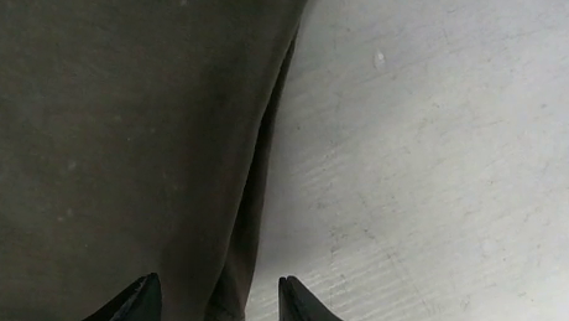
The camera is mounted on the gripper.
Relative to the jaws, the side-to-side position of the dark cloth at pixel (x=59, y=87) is 4.8 centimetres to the left.
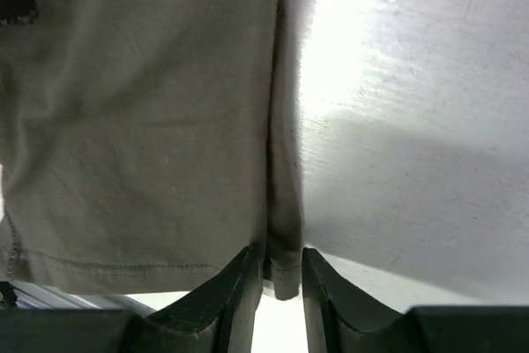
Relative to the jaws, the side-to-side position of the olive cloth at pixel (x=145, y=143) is 5.8 centimetres to the left.
